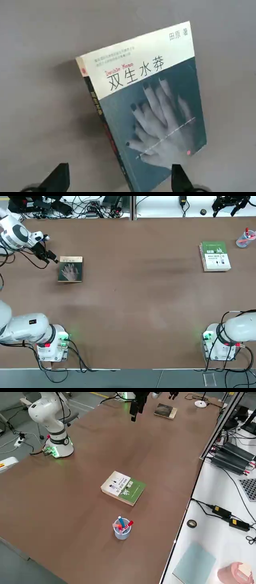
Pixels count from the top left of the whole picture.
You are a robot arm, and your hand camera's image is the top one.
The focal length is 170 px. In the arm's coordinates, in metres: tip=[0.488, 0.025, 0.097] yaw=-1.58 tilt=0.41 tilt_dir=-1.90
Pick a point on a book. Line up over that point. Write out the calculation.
Book: at (145, 105)
Where the gripper would land: (98, 129)
Error right in the image ≈ 0.058 m
Error up in the image ≈ 0.036 m
Image right, in the arm's axes = (cos(yaw), sin(yaw)) = (cos(-1.58), sin(-1.58)) = (-0.009, -1.000)
Image up, in the arm's axes = (-sin(yaw), cos(yaw)) = (1.000, -0.009)
Move = error right × image right + error up × image up = 0.058 × (-0.009, -1.000) + 0.036 × (1.000, -0.009) = (0.035, -0.058) m
Goal = tip + move = (0.488, 0.025) + (0.035, -0.058) = (0.523, -0.033) m
Length of the move = √(0.035² + (-0.058)²) = 0.068 m
Lined up before the move (within 0.02 m)? 0.068 ≥ 0.02, so no
